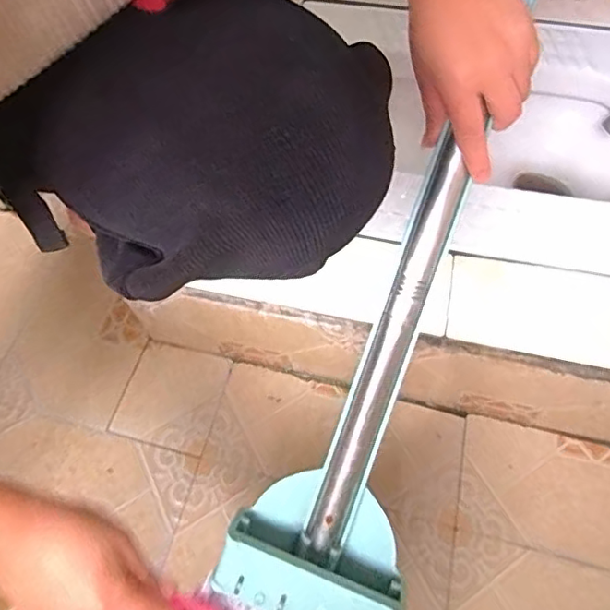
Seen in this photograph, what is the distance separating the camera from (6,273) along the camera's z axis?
83.5 cm

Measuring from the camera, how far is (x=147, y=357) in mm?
767

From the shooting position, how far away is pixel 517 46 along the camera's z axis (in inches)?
12.63

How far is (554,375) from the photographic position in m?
0.56

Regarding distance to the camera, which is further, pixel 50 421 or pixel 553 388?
pixel 50 421

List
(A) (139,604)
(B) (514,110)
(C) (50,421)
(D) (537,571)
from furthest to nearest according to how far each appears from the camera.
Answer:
(C) (50,421) > (D) (537,571) > (A) (139,604) > (B) (514,110)

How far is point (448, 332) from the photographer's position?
55.0cm

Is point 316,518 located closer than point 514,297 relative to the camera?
Yes

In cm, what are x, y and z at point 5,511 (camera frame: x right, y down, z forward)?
(-19.0, 12.5, 39.9)

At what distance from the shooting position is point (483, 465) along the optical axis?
2.249 feet

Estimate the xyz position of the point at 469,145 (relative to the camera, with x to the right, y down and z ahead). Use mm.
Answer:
(114, -112, 362)

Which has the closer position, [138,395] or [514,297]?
[514,297]

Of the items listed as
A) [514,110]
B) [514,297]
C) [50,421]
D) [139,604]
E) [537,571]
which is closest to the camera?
[514,110]

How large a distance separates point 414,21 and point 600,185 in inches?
21.85

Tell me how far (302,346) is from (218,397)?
0.15 metres

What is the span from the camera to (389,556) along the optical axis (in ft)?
1.47

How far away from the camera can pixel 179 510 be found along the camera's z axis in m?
0.69

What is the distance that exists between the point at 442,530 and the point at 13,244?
0.70 meters

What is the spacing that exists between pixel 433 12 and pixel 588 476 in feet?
1.86

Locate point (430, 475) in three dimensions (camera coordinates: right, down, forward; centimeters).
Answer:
(14.6, 18.5, 68.4)

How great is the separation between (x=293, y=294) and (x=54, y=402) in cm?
37.9

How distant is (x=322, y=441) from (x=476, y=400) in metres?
0.19

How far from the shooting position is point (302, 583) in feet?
1.40
